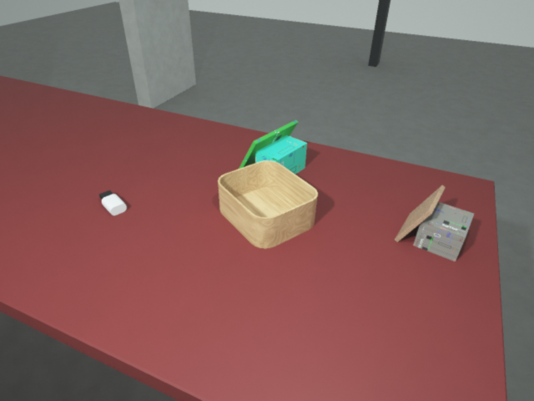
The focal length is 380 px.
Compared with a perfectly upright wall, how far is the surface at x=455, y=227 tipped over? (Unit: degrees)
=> 90
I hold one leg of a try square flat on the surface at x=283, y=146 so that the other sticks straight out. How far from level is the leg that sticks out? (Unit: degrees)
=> 90
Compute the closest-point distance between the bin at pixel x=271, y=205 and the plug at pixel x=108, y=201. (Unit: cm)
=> 14
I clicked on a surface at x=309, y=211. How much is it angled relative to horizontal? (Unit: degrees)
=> 90
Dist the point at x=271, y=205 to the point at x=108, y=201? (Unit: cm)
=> 24
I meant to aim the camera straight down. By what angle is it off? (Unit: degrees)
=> 54
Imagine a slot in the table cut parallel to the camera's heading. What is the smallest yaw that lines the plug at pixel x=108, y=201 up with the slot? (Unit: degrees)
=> 42
